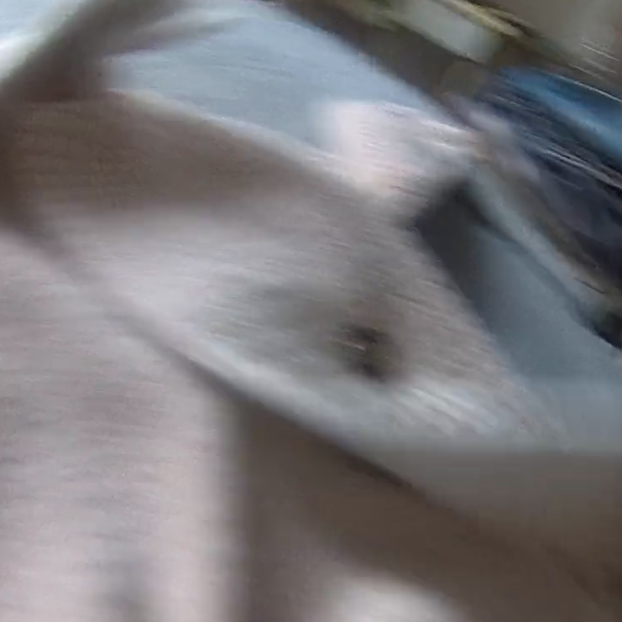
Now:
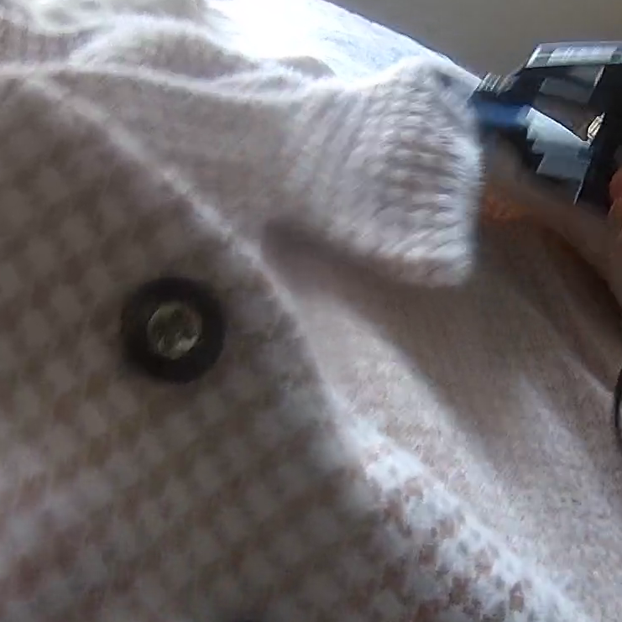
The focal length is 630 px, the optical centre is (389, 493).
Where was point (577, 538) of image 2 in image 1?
out of view
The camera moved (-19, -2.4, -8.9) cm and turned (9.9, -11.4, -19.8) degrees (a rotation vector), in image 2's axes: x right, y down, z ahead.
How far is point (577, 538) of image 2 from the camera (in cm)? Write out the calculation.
Same point in image 1: out of view, so can't triangulate
Depth ≈ 29.0 cm
